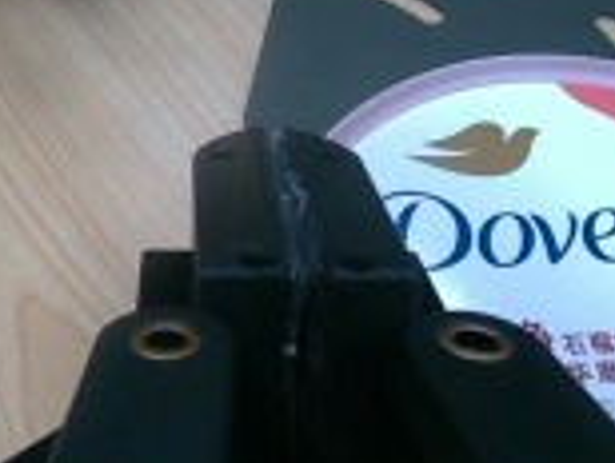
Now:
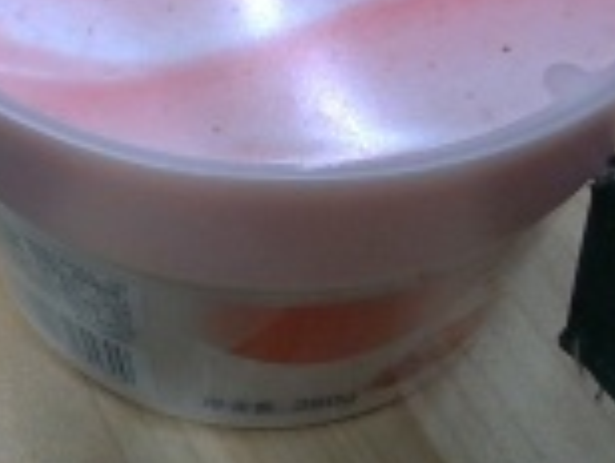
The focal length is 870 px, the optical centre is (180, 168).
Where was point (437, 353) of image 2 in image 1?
out of view
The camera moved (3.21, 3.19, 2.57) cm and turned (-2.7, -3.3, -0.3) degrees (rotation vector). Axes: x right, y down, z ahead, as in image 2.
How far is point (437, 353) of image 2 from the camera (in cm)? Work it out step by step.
Match in image 1: out of view, so can't triangulate
Depth by eye ≈ 11.0 cm
